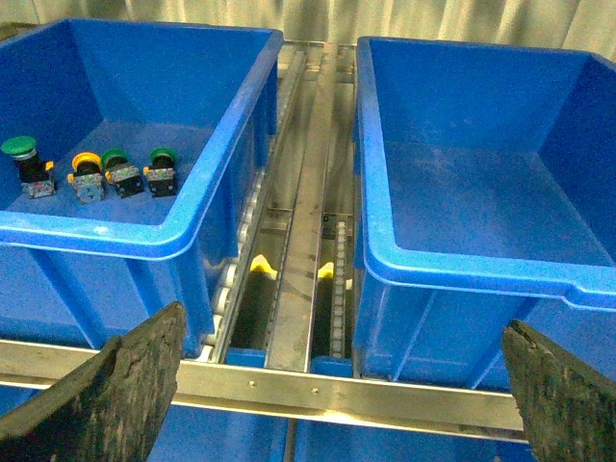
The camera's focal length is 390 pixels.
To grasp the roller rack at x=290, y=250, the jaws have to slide left.
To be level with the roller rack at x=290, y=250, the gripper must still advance 30.5 centimetres.
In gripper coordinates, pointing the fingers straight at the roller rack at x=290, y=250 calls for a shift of 2.9 centimetres left and 17.0 centimetres down.
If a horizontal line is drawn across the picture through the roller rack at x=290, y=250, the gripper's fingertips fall below it.
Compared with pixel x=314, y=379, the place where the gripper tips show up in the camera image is higher.
